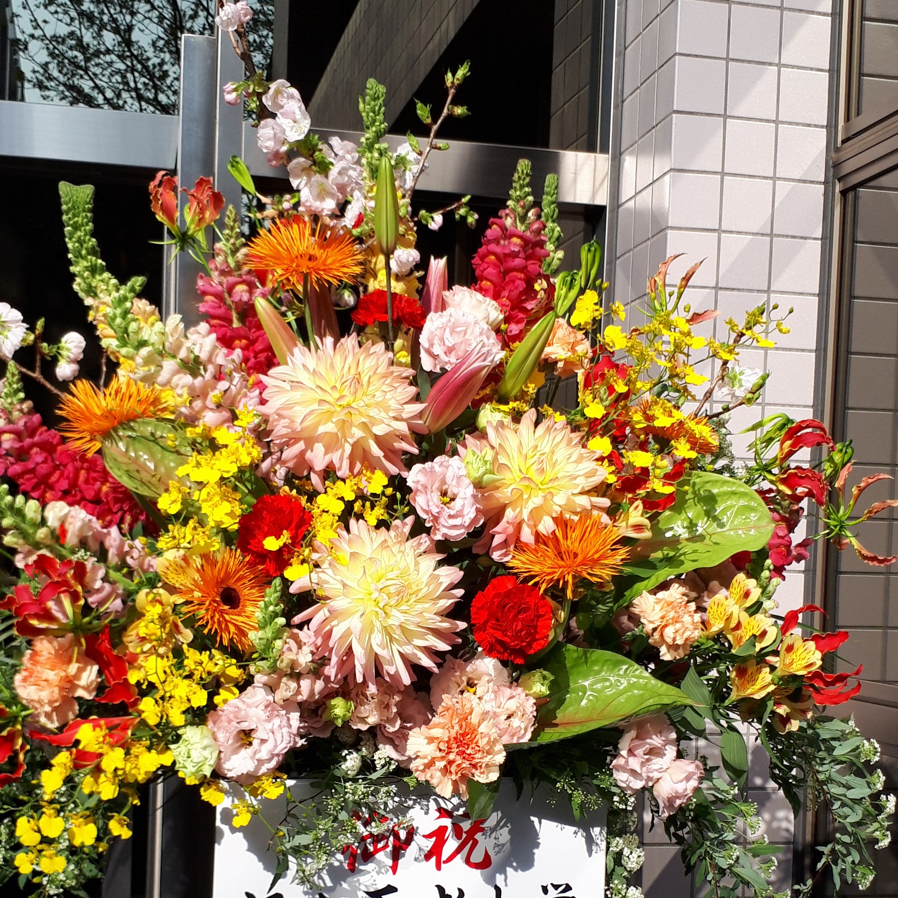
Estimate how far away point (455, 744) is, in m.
1.181
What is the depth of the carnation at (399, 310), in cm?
156.0
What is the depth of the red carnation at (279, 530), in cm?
138.0
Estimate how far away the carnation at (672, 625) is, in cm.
142.0
